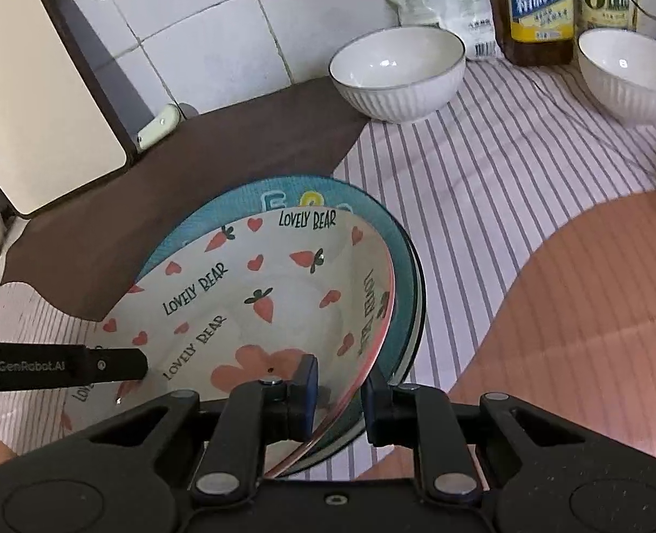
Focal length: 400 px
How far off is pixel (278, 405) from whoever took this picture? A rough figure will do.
10 centimetres
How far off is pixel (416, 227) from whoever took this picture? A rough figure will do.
27 centimetres
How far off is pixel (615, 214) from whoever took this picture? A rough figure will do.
22 centimetres
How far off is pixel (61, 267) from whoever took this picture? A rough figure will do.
39 centimetres
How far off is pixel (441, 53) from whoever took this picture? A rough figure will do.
32 centimetres
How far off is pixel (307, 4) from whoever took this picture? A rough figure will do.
36 centimetres
